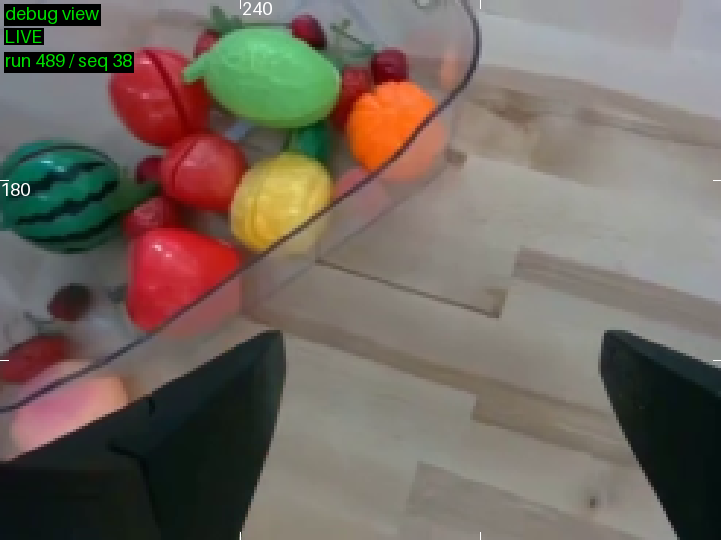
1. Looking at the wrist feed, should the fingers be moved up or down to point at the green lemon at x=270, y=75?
In the picture, up.
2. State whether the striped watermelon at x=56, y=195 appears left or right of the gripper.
Should be left.
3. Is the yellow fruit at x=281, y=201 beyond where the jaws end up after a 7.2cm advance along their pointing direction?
Yes
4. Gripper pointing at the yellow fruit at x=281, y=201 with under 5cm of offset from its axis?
No
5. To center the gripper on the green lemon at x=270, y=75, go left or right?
Confirmed: left.
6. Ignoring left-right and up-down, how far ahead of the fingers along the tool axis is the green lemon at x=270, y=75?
The green lemon at x=270, y=75 is 16.1cm ahead.
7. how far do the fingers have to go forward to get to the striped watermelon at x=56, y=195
Something like 14.9cm.
